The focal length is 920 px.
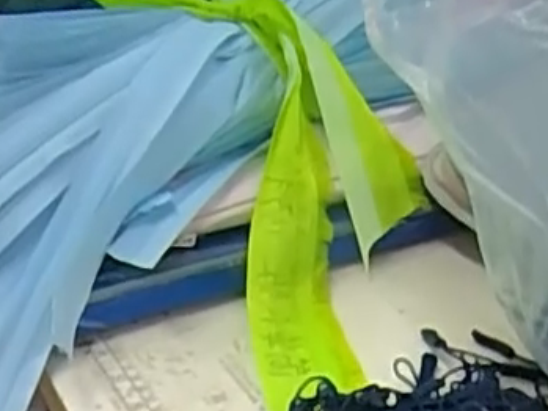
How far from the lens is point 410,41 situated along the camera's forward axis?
0.413 metres

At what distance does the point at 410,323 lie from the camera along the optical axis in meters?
0.525

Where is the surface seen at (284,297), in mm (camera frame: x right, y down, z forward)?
(6, 53, 535)

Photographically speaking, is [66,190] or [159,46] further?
[159,46]

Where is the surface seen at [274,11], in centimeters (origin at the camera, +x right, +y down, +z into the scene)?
(0.0, -12.9, 60.9)

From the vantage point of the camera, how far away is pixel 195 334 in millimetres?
520

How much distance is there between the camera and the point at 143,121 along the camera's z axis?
1.834 feet

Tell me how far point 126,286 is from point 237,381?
0.286ft

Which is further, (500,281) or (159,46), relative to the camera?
(159,46)

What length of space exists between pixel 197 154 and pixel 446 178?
16.0 cm

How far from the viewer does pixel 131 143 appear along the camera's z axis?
1.805 feet

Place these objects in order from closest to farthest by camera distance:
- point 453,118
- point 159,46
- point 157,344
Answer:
1. point 453,118
2. point 157,344
3. point 159,46

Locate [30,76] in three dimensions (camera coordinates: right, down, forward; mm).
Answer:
(-140, -74, 525)

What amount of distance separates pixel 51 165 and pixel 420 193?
0.228 meters

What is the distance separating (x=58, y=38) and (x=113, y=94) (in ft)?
0.153

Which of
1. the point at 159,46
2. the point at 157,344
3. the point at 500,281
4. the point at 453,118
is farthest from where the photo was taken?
the point at 159,46

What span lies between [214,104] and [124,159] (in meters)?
0.070

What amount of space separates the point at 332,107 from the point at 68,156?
164 mm

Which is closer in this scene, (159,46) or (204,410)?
(204,410)

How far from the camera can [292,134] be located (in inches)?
22.80

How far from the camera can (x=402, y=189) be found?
1.895 ft

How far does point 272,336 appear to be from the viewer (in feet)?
1.675

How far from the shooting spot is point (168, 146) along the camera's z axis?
0.561 m
